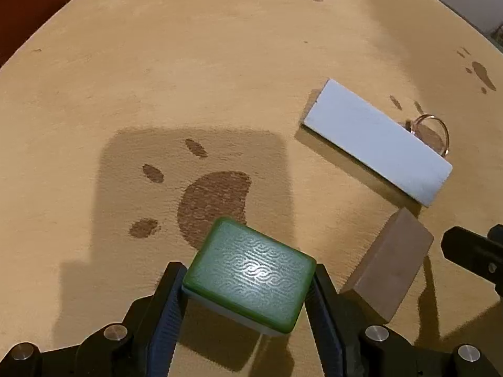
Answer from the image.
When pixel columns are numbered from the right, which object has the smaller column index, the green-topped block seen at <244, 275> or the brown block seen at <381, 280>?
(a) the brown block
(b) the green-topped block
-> a
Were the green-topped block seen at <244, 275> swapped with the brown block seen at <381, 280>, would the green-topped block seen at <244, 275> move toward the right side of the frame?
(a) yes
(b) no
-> a
